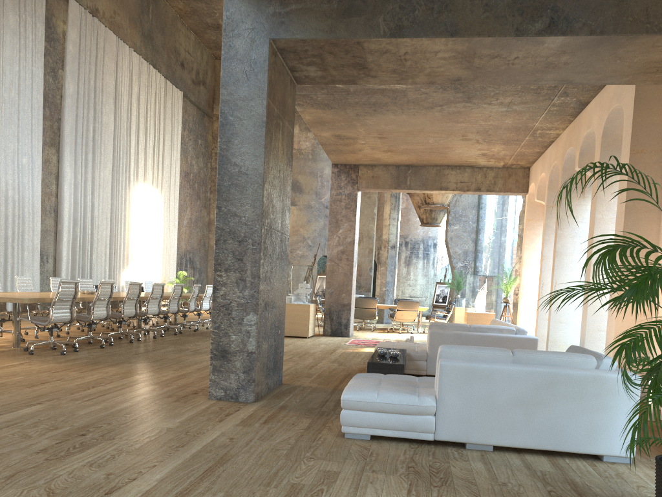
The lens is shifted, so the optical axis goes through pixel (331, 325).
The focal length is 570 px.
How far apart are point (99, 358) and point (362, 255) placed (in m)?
13.1

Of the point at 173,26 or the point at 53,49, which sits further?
the point at 173,26

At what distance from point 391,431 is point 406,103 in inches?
231

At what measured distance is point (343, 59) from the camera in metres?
5.40

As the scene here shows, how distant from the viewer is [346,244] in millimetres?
12735

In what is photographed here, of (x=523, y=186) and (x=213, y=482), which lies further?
(x=523, y=186)

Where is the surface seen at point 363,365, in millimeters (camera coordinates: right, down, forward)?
(471, 584, 8193)

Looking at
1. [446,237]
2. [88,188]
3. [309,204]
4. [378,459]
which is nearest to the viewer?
[378,459]

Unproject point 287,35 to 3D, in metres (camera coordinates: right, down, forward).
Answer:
(-0.38, -2.56, 5.01)

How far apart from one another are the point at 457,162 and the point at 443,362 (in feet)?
29.2

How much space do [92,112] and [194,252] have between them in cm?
927

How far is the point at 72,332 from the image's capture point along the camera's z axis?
1067 centimetres

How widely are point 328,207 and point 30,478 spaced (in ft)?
81.1

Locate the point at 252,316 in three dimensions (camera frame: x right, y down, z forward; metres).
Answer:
(-0.72, -0.08, 5.20)

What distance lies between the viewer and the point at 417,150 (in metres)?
11.1

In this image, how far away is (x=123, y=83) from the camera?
1848 cm

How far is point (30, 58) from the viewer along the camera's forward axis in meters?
14.1

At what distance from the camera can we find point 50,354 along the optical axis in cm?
771

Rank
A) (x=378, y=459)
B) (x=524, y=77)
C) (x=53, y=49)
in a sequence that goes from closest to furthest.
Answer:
(x=378, y=459) < (x=524, y=77) < (x=53, y=49)

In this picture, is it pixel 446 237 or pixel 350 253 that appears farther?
pixel 446 237

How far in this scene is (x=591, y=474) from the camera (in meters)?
3.62

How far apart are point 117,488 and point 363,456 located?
1.54m

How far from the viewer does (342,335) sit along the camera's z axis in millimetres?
12862
